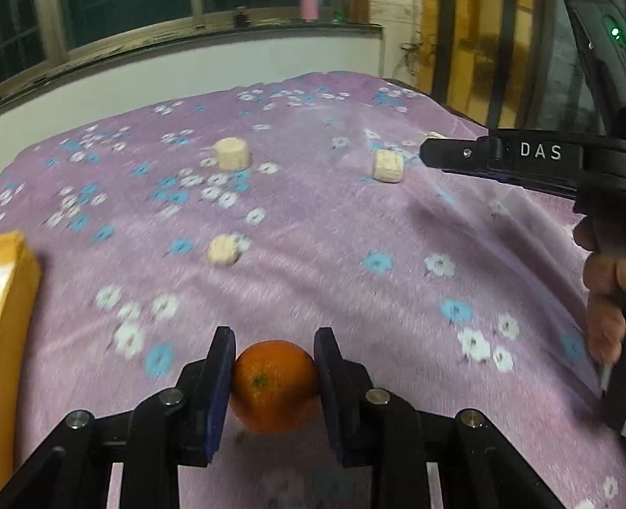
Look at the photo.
Taking the round orange citrus fruit seen at (x=275, y=387) as the reference, the point at (x=353, y=34) is farther away by 1.021 m.
The estimated depth of the tabletop seen at (x=381, y=224) from the camera is 0.268 m.
Relative to the camera, the point at (x=527, y=313) sits at a depth of 0.199 m.
The z-distance from the camera to the point at (x=284, y=20) is 1.026 m.
